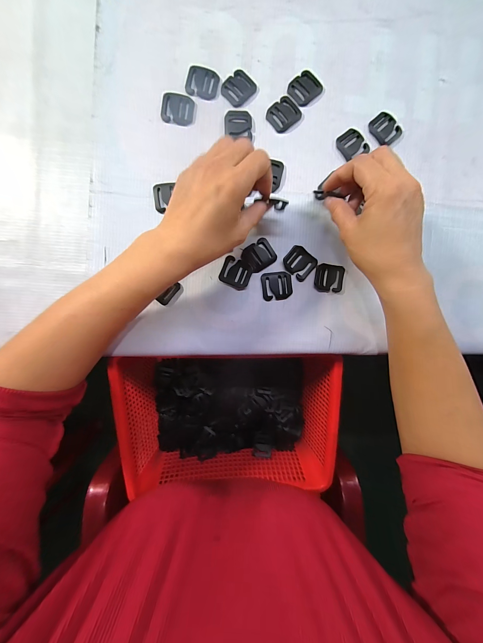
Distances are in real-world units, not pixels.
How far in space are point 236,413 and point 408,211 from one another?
35.5cm

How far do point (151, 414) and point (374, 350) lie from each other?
347mm

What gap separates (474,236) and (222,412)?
42.3 cm

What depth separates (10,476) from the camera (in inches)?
6.47

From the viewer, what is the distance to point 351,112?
0.279m

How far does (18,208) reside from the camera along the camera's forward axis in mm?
270

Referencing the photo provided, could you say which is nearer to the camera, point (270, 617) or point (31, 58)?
point (270, 617)

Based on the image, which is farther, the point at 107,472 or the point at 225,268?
the point at 107,472

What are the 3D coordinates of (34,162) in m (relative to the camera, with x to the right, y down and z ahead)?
(-0.234, -0.179, 0.271)

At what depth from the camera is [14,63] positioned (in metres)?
0.266

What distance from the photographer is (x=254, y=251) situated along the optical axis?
0.909 ft

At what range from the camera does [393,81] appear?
0.281 meters

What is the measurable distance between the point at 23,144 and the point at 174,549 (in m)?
0.424

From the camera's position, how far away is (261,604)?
149 mm

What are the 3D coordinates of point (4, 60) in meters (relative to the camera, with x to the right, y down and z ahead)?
(-0.263, -0.289, 0.266)

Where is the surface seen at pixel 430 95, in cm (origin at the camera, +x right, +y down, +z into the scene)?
(22.5, -26.9, 28.5)

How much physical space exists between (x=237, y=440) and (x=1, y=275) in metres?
0.394

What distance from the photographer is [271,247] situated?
0.278 m

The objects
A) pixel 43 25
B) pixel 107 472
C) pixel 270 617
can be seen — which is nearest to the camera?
pixel 270 617

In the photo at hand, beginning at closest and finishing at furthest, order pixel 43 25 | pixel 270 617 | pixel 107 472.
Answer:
pixel 270 617 → pixel 43 25 → pixel 107 472

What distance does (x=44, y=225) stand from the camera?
27.5 cm

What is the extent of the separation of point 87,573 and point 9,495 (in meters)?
0.072

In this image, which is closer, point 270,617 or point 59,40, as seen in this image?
point 270,617
